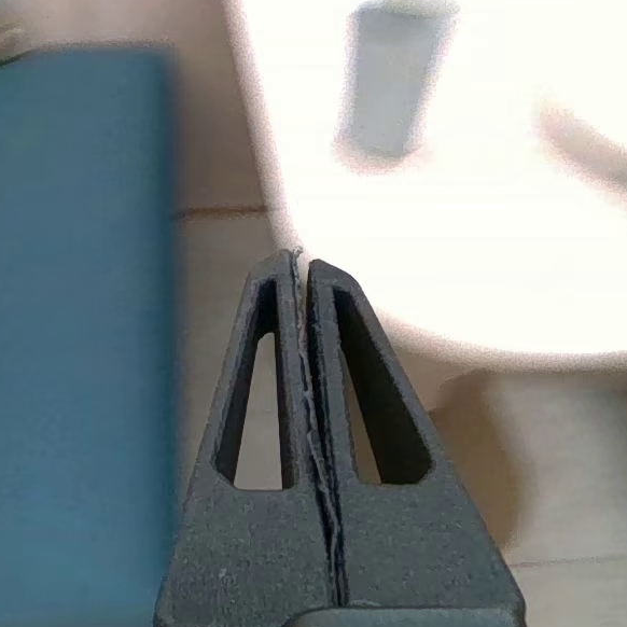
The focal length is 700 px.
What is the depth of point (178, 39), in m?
1.364
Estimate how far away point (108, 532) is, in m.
0.613
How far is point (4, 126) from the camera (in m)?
1.127
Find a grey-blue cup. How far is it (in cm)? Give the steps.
Location: (399, 26)
Opposite edges: (351, 58), (429, 81)
Span in pixels = √((429 - 351)² + (81 - 58)²) = 81 px
Actual span ≈ 6.2 cm
Depth = focal length · actual span / span in pixels = 700 · 6.2 / 81 = 53.6 cm
